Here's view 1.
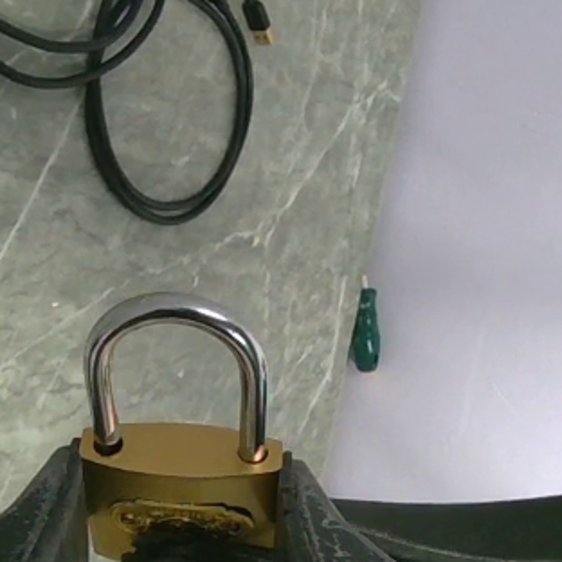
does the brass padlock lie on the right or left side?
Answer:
Left
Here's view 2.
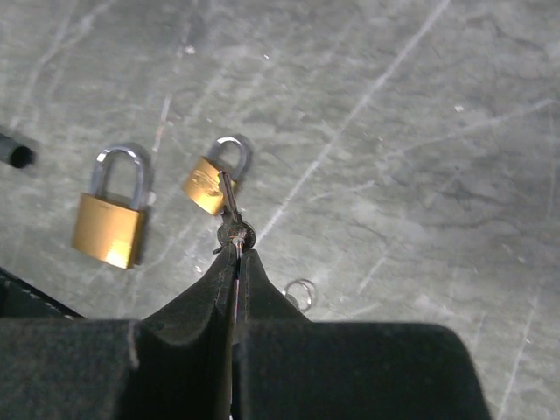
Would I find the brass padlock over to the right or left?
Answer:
Left
